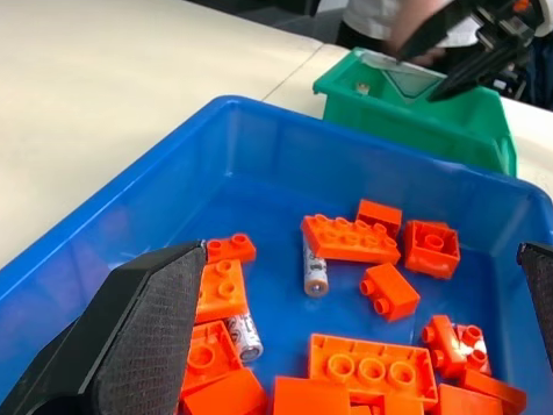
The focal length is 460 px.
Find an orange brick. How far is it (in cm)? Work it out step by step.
Position in the image: (340, 240)
Opposite edges: (304, 233), (397, 248)
Size in pixels = √((397 − 304)² + (248 − 233)²) = 94 px
Real size ≈ 6.0 cm
Distance from the camera = focal length × real size ÷ size in pixels = 460 × 6.0 ÷ 94 = 29.4 cm
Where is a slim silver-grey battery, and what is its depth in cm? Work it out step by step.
Position in the image: (243, 330)
Opposite edges: (236, 316), (255, 358)
Size in pixels = √((255 − 236)² + (358 − 316)²) = 46 px
Real size ≈ 2.2 cm
Distance from the camera = focal length × real size ÷ size in pixels = 460 × 2.2 ÷ 46 = 22.0 cm
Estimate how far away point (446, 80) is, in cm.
38.2
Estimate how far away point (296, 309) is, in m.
0.251
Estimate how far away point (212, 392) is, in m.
0.189
